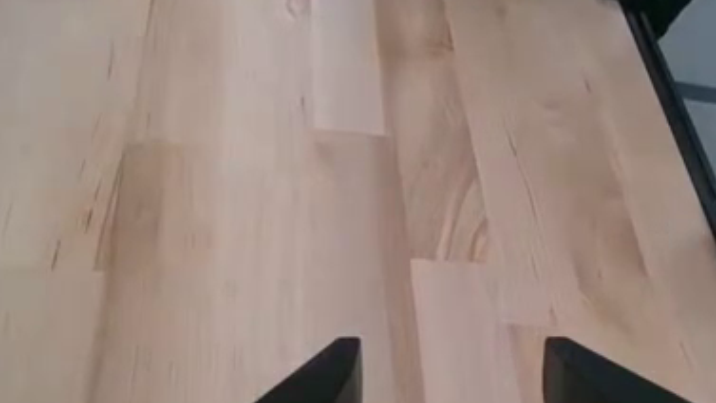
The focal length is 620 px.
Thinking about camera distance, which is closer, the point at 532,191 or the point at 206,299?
the point at 206,299

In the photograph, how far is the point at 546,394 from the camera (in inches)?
3.91

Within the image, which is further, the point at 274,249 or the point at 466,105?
the point at 466,105

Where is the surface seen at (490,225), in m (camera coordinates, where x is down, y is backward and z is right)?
(0.013, -0.329, 0.072)

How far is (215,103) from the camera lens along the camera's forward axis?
34.1 cm

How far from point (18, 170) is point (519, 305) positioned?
0.25 meters

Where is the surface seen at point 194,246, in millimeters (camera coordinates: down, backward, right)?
(21, -287, -75)

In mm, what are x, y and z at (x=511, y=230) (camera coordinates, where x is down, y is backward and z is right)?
(16, -330, 84)

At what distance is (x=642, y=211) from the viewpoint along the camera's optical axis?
0.36 metres

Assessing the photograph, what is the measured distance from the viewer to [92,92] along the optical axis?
32.8 centimetres

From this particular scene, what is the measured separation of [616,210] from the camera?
1.166ft

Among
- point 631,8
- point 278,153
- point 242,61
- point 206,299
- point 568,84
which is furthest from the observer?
point 631,8

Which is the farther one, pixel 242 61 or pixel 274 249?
pixel 242 61

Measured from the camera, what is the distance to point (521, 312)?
30.1cm

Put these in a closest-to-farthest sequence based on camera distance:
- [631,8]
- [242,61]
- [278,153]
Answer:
1. [278,153]
2. [242,61]
3. [631,8]

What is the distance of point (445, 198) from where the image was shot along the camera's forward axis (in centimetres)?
33.4

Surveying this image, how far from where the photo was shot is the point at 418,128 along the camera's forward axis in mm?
360

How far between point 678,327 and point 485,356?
118 millimetres

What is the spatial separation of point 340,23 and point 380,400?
24.2 cm

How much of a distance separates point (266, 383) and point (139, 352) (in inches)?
2.10

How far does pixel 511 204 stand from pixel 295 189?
12.0cm

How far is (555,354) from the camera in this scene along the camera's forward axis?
0.10 metres

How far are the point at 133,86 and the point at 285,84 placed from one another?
0.08 meters
